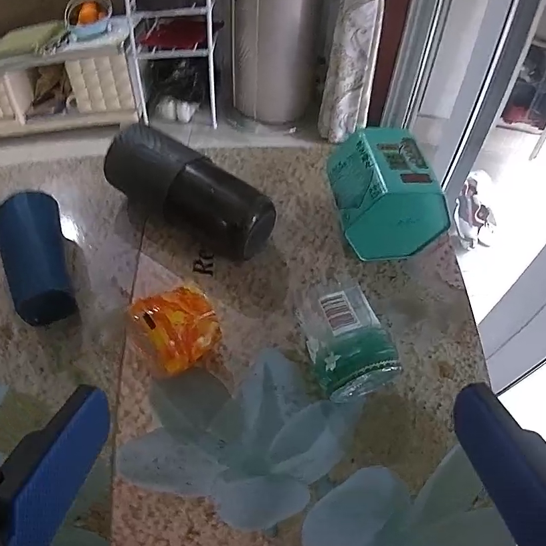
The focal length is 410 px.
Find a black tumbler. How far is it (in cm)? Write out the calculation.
Position in the image: (166, 176)
Edge pixels: (170, 222), (209, 160)
Apparent size = sqrt((209 - 170)**2 + (222 - 160)**2) = 73 px
True size ~ 6.7 cm
Distance = focal length * true size / apparent size = 410 * 6.7 / 73 = 37.6 cm
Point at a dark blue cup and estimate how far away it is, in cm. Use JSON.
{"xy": [29, 219], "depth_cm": 32.3}
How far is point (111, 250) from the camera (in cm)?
38.9
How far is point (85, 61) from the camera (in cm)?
135.9
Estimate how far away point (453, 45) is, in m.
1.299
